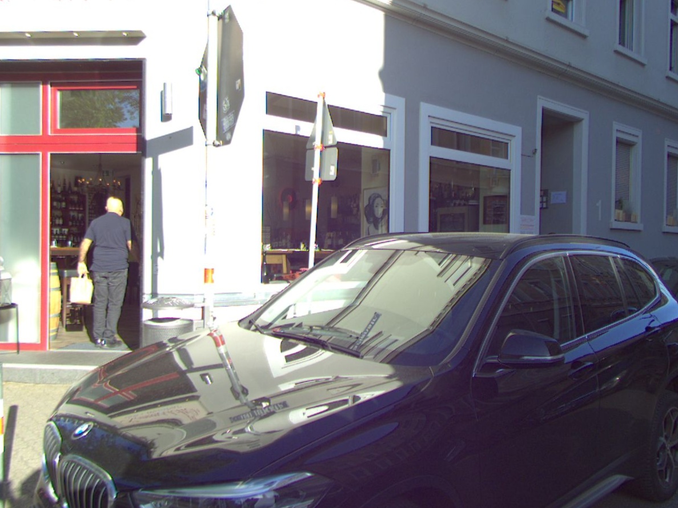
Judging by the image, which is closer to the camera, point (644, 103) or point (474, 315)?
point (474, 315)

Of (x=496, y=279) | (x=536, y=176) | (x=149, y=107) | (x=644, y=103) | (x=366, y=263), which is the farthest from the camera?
(x=644, y=103)

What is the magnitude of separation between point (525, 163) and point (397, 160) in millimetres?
3161

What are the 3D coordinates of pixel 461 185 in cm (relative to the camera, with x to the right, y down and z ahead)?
(227, -124, 1075)

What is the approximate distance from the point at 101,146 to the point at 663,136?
1256 centimetres

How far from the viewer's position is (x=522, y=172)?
9.73m

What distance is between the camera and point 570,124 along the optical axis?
1155cm

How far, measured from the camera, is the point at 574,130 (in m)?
11.5

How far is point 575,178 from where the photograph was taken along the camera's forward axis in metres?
11.5

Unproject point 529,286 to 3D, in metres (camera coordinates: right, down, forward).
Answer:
(1.01, 0.16, 3.09)

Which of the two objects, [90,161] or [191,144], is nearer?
[191,144]

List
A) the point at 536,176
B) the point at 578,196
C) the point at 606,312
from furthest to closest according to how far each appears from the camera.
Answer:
the point at 578,196
the point at 536,176
the point at 606,312

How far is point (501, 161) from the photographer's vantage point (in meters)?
9.39

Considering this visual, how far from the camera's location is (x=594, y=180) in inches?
451

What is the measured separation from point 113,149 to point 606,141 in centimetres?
967

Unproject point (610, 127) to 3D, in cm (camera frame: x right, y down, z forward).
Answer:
(546, -248, 1180)

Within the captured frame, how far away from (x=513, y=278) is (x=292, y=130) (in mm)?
4358

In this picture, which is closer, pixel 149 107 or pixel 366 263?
pixel 366 263

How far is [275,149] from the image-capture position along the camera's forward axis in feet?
38.1

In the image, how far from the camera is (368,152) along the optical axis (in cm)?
821

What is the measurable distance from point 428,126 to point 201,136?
3.61 metres

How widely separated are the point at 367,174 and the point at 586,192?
5307 mm

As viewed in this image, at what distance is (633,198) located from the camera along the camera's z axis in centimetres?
1279
